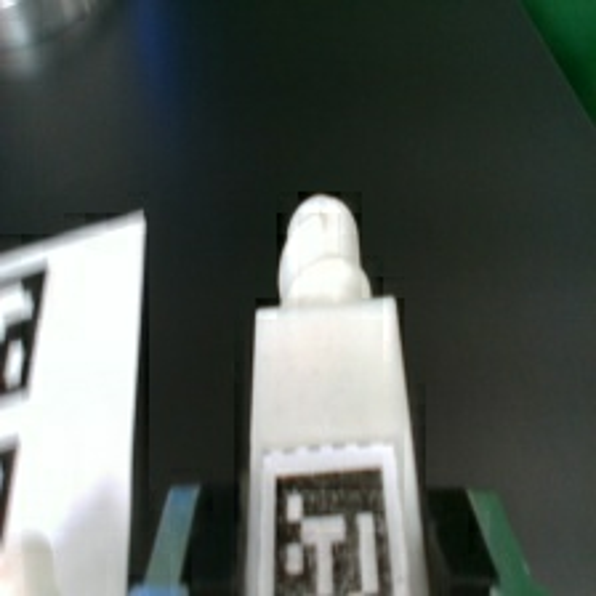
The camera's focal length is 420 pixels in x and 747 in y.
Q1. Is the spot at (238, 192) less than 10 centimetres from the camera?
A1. No

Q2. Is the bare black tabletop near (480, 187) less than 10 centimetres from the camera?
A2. No

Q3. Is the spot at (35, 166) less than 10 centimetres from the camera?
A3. No

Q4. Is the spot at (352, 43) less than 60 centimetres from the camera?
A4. Yes

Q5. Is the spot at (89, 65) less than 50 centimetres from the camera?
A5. Yes

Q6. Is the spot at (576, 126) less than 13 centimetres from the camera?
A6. No

